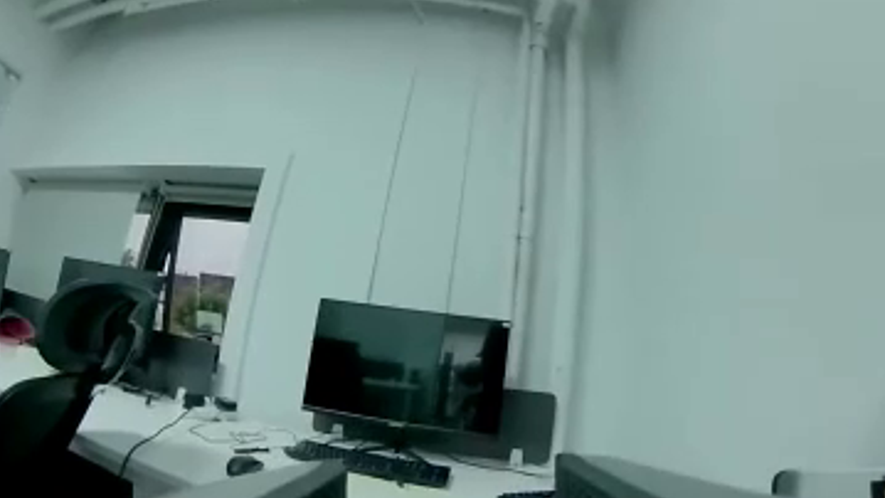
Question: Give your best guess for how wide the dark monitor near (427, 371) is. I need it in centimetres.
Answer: 35.6 centimetres

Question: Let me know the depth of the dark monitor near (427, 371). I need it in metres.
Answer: 1.110 metres

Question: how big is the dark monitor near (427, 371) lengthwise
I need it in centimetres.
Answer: 61.0 centimetres

